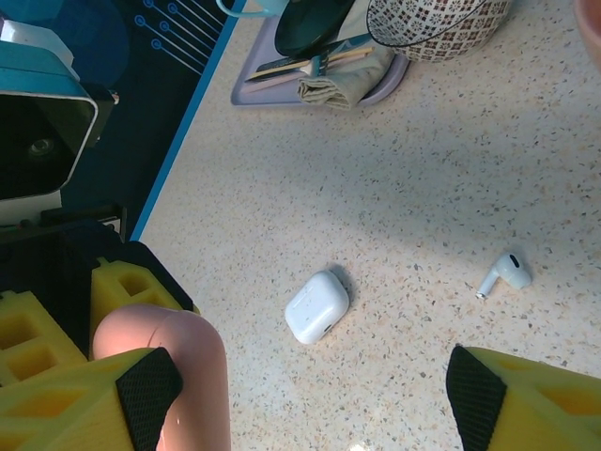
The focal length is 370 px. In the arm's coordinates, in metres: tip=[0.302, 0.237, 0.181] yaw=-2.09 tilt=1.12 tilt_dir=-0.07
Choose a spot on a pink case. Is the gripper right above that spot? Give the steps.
Pink case: at (203, 376)
Spot straight below the gripper: (509, 394)
Offset right in the image: about -0.025 m
Offset up in the image: about -0.003 m
Image right, in the arm's axes = (cos(yaw), sin(yaw)) = (cos(-2.09), sin(-2.09)) = (-0.496, -0.868)
Image up, in the arm's axes = (-sin(yaw), cos(yaw)) = (0.868, -0.496)
Move = offset right * image right + offset up * image up = -0.025 * (-0.496, -0.868) + (-0.003) * (0.868, -0.496) = (0.010, 0.023) m
Goal = tip + move = (0.302, 0.237) + (0.010, 0.023) = (0.312, 0.260) m
Distance to move = sqrt(0.010^2 + 0.023^2) = 0.025 m
Lined up (within 0.02 m)? 0.025 >= 0.02, so no
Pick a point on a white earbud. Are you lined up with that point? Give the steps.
White earbud: at (505, 273)
Spot straight below the gripper: (509, 394)
Offset right in the image: about 0.017 m
Offset up in the image: about 0.064 m
Image right, in the arm's axes = (cos(yaw), sin(yaw)) = (cos(-2.09), sin(-2.09)) = (-0.496, -0.868)
Image up, in the arm's axes = (-sin(yaw), cos(yaw)) = (0.868, -0.496)
Move = offset right * image right + offset up * image up = 0.017 * (-0.496, -0.868) + 0.064 * (0.868, -0.496) = (0.047, -0.046) m
Goal = tip + move = (0.302, 0.237) + (0.047, -0.046) = (0.349, 0.191) m
Distance to move = sqrt(0.047^2 + (-0.046)^2) = 0.066 m
Lined up (within 0.02 m)? 0.066 >= 0.02, so no
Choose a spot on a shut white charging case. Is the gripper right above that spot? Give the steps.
Shut white charging case: at (317, 305)
Spot straight below the gripper: (509, 394)
Offset right in the image: about -0.121 m
Offset up in the image: about 0.070 m
Image right, in the arm's axes = (cos(yaw), sin(yaw)) = (cos(-2.09), sin(-2.09)) = (-0.496, -0.868)
Image up, in the arm's axes = (-sin(yaw), cos(yaw)) = (0.868, -0.496)
Move = offset right * image right + offset up * image up = -0.121 * (-0.496, -0.868) + 0.070 * (0.868, -0.496) = (0.121, 0.070) m
Goal = tip + move = (0.302, 0.237) + (0.121, 0.070) = (0.423, 0.307) m
Distance to move = sqrt(0.121^2 + 0.070^2) = 0.140 m
Lined up (within 0.02 m)? 0.140 >= 0.02, so no
